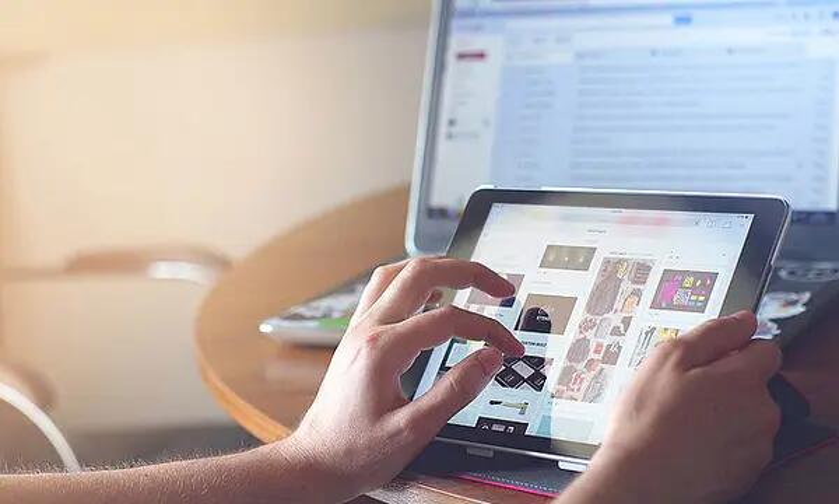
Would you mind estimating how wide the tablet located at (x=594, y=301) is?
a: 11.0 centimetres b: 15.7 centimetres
a
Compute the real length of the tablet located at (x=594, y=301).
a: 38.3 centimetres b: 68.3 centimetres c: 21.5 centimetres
c
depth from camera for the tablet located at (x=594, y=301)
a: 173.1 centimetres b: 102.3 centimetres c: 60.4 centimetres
b
